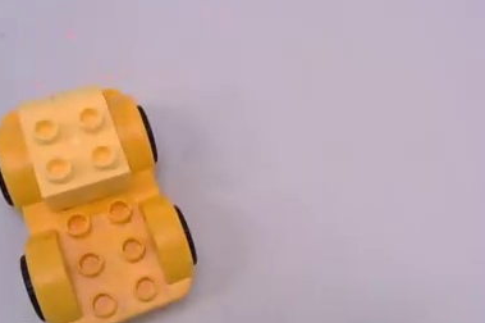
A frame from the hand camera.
Reading the photo row by row from the top, which of the car or the paler yellow block at (74, 148) would you reach first?
a: the paler yellow block
b: the car
-> a
Scanning the photo bottom row first and moving up, which gets encountered later, the paler yellow block at (74, 148) or the car?
a: the car
b: the paler yellow block
-> b
A puck slides from the paler yellow block at (74, 148) horizontally toward the right border of the image. Will it go over the image's central vertical line?
a: yes
b: no
-> a
